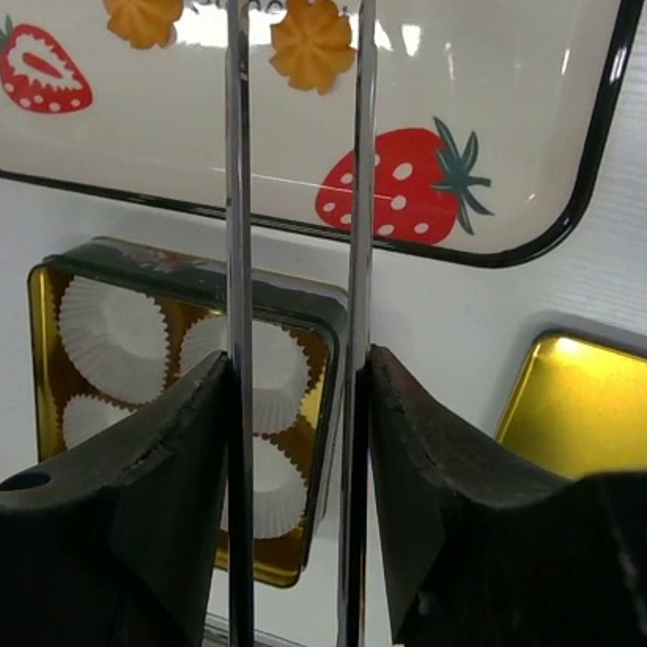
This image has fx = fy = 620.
**Question:** If the gripper is at the image centre, which way, right or left, must it move in the image to reach the gold tin at (594,410)?
**Answer:** right

**Question:** If I pad the canvas so the strawberry-printed tray at (76,10) ends up centred, which side needs no padding, right or left?
**Answer:** right

**Question:** Which way should the strawberry-printed tray at (76,10) slide to reach the farther side edge of the photo, left or right?
**Answer:** right

